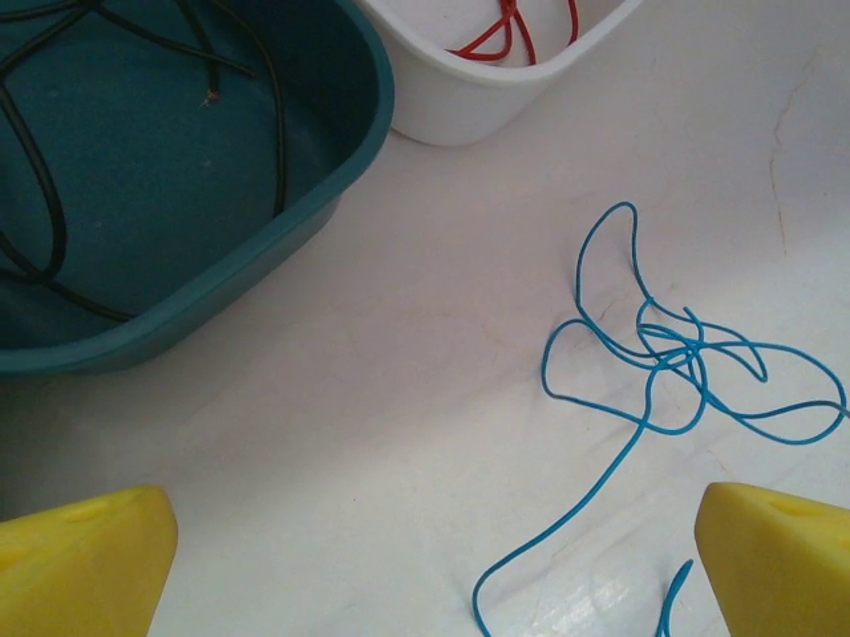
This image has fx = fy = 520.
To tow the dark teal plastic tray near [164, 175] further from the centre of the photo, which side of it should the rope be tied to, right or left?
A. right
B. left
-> B.
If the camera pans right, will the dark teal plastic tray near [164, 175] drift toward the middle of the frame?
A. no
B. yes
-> A.
